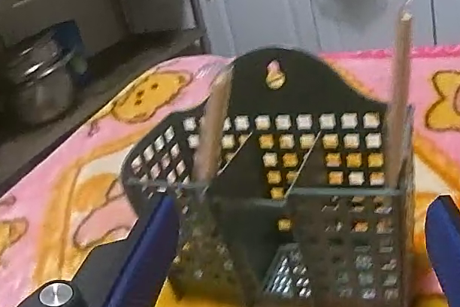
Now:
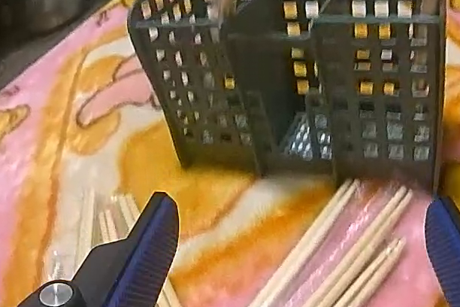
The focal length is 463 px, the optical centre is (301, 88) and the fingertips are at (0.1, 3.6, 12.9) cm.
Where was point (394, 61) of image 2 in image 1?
[362, 222]
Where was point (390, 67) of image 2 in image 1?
[359, 228]
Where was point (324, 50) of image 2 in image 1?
[298, 215]
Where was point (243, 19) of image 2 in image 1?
[227, 179]
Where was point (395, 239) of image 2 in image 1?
out of view
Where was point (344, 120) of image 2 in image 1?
[320, 268]
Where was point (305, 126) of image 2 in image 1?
[286, 264]
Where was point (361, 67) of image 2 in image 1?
[332, 228]
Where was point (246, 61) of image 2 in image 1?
[229, 223]
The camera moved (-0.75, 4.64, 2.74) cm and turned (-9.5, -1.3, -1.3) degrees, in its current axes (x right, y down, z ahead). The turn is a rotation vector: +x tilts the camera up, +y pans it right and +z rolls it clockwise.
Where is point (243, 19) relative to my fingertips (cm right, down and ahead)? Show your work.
Same point in image 1: (227, 179)
Lens distortion: small
Without the rotation = (227, 179) rotated by (9.5, 1.3, 1.3) degrees = (238, 99)
Disparity in y = 99 - 19 = 80 px
Pixels from centre = 99 - 88 = 11 px
Depth = (focal length * move down - pixels from centre * move ahead) / disparity = (463 * 4.64 - 11 * 2.74) / 80 = (2148.32 - 30.14) / 80 = 2118.18 / 80 = 26.5 cm
Right of the camera = (x - centre x) * depth / focal length = (243 - 301) * 26.5 / 463 = -3.3 cm
Down from the camera = (y - centre y) * depth / focal length = (19 - 88) * 26.5 / 463 = -3.9 cm
Offset = (right, down, depth) - fingertips = (-3.3, -3.9, 26.5) - (0.1, 3.6, 12.9) = (-3.4, -7.5, 13.6) cm
If I closed now, would that point be between the fingertips? no
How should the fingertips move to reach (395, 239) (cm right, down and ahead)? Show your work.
Same point in image 1: out of view, so can't triangulate
Depth by eye ~ 22.9 cm
Right of the camera ~ 4.9 cm
Down from the camera ~ 7.9 cm
Offset = (right, down, depth) - fingertips = (4.9, 7.9, 22.9) - (0.1, 3.6, 12.9) = (4.8, 4.3, 10.0) cm
If I closed now, would that point be between the fingertips? no
